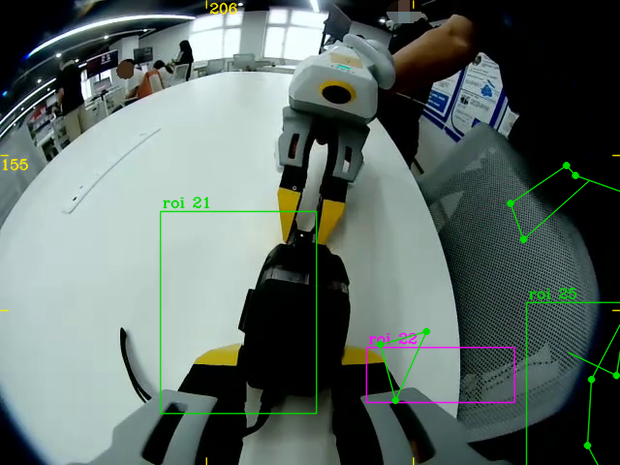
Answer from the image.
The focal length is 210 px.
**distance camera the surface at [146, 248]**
0.183 m

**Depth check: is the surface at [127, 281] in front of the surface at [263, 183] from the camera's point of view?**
Yes

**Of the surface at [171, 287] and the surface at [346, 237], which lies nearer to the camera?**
The surface at [171, 287]

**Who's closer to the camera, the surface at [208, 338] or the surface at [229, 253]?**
The surface at [208, 338]

